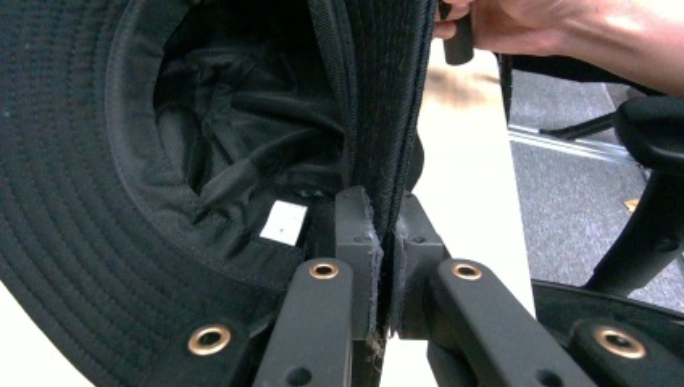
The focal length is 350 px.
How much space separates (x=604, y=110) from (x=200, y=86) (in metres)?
1.77

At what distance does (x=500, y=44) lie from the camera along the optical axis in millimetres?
276

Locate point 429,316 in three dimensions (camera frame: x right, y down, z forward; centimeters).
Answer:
(1.9, 2.7, 7.7)

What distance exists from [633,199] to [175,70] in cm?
145.3

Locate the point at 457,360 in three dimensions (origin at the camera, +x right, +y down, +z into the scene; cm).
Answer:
(2.2, 3.2, 6.7)

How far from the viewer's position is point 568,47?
256mm

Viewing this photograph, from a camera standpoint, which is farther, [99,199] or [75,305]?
[99,199]

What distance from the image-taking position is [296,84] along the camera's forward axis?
263 mm

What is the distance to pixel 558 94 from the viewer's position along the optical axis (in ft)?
5.08

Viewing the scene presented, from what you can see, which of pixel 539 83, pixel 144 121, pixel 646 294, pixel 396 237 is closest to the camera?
pixel 396 237

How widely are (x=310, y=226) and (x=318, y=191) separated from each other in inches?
1.06

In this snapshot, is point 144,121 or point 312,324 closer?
point 312,324

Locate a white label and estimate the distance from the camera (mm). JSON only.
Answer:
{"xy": [284, 221], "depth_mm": 214}

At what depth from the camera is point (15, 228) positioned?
16.6cm

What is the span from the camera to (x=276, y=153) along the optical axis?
0.770 feet

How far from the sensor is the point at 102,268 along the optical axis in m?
0.17

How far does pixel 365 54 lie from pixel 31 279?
182 millimetres

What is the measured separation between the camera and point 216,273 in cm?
18.8
